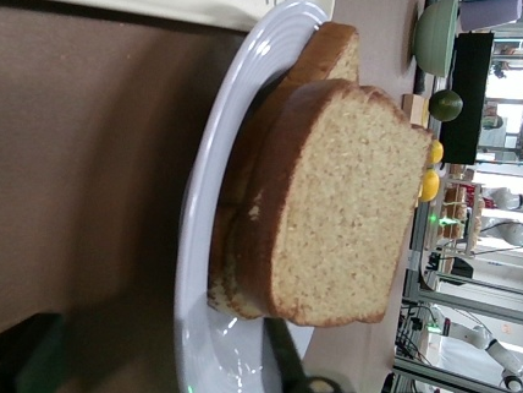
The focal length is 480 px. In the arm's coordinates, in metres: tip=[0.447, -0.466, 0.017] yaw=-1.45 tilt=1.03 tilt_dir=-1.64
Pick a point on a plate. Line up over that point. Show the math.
Plate: at (227, 375)
Going straight down, the gripper lands at: (162, 352)
Offset right in the picture: about 0.052 m
Offset up in the picture: about -0.044 m
Picture right, in the arm's axes = (cos(yaw), sin(yaw)) = (cos(-1.45), sin(-1.45)) = (0.121, -0.993)
Picture up, in the arm's axes = (-sin(yaw), cos(yaw)) = (0.993, 0.121)
Move = offset right * picture right + offset up * picture up = 0.052 * (0.121, -0.993) + (-0.044) * (0.993, 0.121) = (-0.037, -0.057) m
Goal = tip + move = (0.447, -0.466) + (-0.037, -0.057) = (0.410, -0.523) m
Distance to move = sqrt((-0.037)^2 + (-0.057)^2) = 0.068 m
Lined up before moving (within 0.02 m)? 0.068 >= 0.02, so no
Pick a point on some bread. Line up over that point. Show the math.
Bread: at (317, 232)
Going straight down, the gripper lands at: (162, 352)
Offset right in the picture: about 0.066 m
Offset up in the picture: about 0.028 m
Picture right, in the arm's axes = (cos(yaw), sin(yaw)) = (cos(-1.45), sin(-1.45)) = (0.121, -0.993)
Picture up, in the arm's axes = (-sin(yaw), cos(yaw)) = (0.993, 0.121)
Move = offset right * picture right + offset up * picture up = 0.066 * (0.121, -0.993) + 0.028 * (0.993, 0.121) = (0.036, -0.062) m
Goal = tip + move = (0.447, -0.466) + (0.036, -0.062) = (0.483, -0.528) m
Distance to move = sqrt(0.036^2 + (-0.062)^2) = 0.072 m
Lined up before moving (within 0.02 m)? 0.072 >= 0.02, so no
